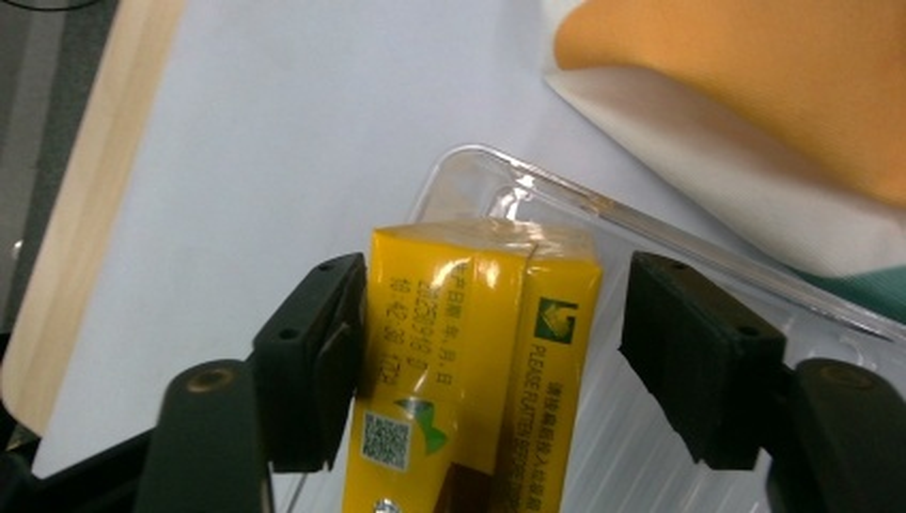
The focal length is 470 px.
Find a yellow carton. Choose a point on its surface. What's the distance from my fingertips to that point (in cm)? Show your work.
Where the fingertips would meet: pixel (492, 287), depth: about 11.4 cm
Yellow carton: pixel (481, 283), depth: about 7.3 cm
Ahead = object depth - fingertip depth = 7.3 - 11.4 = -4.1 cm
Right of the fingertips: about -0.5 cm
Down from the fingertips: about -0.3 cm
Straight-line distance = sqrt(ahead^2 + right^2 + down^2) = sqrt((-4.1)^2 + (-0.5)^2 + (-0.3)^2) = 4.1 cm
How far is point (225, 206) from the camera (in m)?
0.220
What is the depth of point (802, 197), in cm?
13.8
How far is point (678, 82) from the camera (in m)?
0.129
